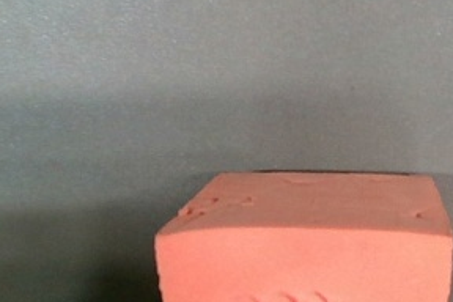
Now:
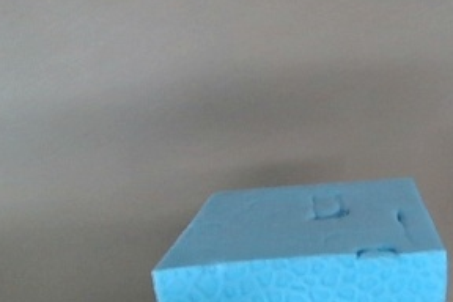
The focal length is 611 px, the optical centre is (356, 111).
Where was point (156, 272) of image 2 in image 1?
moved
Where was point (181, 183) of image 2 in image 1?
out of view
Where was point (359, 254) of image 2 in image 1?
moved
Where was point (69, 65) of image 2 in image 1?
out of view
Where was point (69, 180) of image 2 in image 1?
out of view
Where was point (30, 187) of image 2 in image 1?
out of view
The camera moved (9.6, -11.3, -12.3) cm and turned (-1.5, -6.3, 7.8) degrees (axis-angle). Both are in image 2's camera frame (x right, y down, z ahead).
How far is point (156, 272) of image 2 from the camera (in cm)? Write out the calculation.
In image 1: it moved, so can't triangulate
Depth ~ 12.3 cm
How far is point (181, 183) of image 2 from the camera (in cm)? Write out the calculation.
In image 1: out of view, so can't triangulate
Depth ~ 30.2 cm
